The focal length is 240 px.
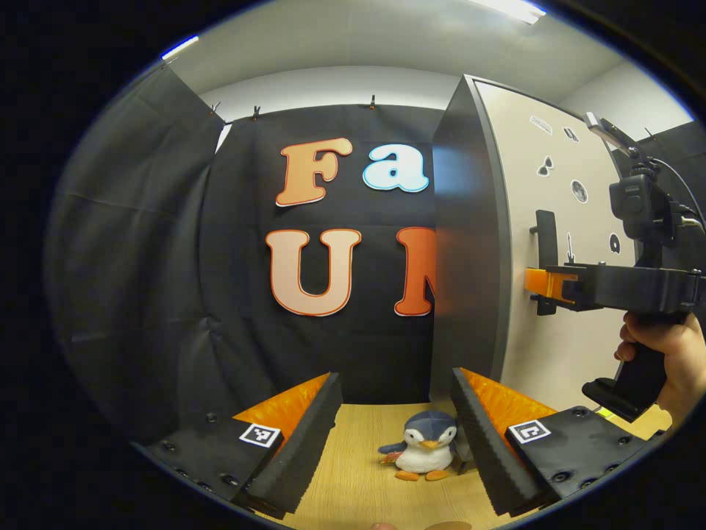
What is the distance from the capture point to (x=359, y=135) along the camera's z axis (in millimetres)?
777

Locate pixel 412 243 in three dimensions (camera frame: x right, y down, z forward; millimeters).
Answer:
(179, -75, 680)

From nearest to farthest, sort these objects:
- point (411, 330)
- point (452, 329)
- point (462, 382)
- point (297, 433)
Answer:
point (297, 433) → point (462, 382) → point (452, 329) → point (411, 330)

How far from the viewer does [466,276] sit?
360 mm

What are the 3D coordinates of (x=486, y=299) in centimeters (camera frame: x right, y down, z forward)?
(18.2, 5.6, 27.9)

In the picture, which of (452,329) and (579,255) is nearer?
(579,255)

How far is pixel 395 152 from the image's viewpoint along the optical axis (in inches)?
29.83

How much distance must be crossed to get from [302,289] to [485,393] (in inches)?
26.70

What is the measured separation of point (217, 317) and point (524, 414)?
888 millimetres

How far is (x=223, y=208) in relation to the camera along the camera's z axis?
76.9 cm

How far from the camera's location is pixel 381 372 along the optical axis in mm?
681

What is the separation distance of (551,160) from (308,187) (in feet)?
2.336

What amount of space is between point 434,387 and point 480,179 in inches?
21.63

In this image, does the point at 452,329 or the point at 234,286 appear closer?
the point at 452,329

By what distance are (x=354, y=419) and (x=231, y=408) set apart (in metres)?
0.488

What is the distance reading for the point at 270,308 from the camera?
75.4 cm

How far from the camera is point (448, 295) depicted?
463mm

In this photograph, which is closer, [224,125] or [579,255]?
[579,255]

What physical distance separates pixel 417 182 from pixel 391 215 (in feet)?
0.564

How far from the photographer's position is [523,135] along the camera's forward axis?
23.9 cm

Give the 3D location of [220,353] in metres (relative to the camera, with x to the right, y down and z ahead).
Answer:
(-0.505, 0.360, 0.706)

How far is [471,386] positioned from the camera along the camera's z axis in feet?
0.348

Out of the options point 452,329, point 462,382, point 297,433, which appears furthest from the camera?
point 452,329
